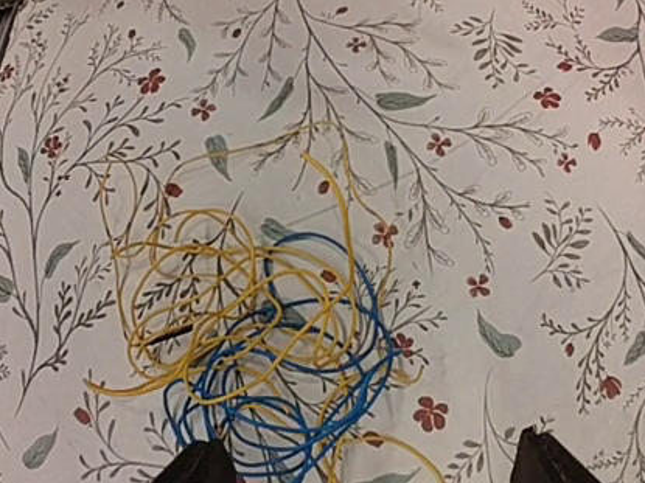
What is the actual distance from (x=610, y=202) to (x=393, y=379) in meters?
0.156

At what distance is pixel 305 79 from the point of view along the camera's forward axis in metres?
0.308

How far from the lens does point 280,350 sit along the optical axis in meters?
0.253

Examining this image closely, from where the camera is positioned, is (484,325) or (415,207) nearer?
(484,325)

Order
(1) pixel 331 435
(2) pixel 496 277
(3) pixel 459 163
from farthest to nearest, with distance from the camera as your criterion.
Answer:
1. (3) pixel 459 163
2. (2) pixel 496 277
3. (1) pixel 331 435

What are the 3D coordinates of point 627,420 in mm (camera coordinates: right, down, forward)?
(150, 93, 226)

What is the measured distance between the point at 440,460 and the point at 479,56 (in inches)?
9.30

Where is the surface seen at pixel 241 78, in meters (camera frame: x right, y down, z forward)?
(-0.050, -0.099, 0.312)

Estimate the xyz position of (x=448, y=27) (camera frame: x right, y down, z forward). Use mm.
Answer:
(81, -138, 317)

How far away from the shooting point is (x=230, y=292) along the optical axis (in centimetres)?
26.5

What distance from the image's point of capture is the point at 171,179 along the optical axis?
0.290m

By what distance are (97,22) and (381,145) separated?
231 millimetres

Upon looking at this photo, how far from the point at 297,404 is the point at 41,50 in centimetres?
30.5

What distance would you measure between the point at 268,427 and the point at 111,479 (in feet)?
0.284

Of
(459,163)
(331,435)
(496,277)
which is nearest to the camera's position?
(331,435)

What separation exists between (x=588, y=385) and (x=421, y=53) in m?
0.217

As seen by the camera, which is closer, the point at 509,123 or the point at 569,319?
the point at 569,319

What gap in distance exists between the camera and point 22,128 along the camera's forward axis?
313 millimetres

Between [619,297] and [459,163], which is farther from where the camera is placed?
[459,163]

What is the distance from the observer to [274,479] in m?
0.232

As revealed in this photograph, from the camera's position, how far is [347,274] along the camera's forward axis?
0.869 feet

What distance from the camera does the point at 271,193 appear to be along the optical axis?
0.929ft

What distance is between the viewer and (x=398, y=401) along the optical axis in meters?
0.241
